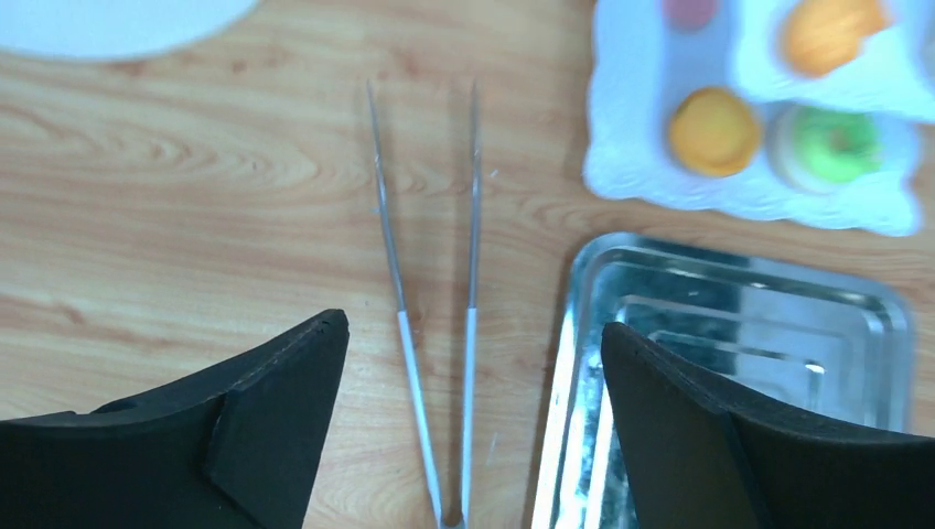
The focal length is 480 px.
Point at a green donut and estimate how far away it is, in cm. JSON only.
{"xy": [836, 142], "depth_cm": 32.4}
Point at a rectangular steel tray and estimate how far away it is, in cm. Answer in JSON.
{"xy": [799, 330], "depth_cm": 34.2}
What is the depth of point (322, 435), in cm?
13.0
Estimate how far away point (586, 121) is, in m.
0.342
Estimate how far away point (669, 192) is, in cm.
32.7
